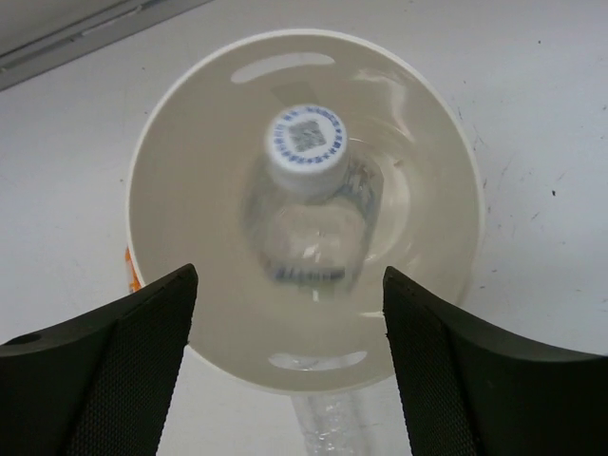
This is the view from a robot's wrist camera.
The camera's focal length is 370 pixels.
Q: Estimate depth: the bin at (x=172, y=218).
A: 23.7 cm
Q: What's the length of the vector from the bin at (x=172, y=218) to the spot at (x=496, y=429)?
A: 21.3 cm
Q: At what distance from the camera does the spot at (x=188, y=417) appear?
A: 50.9 cm
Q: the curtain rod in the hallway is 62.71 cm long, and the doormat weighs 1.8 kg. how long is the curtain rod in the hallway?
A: the curtain rod is 62.71 cm long.
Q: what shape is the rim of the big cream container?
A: the rim is round, roughly a circle.
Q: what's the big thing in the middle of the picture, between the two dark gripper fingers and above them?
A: it's a cream-coloured round container, like a bowl or bucket, seen from above.
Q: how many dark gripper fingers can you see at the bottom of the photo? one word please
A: two
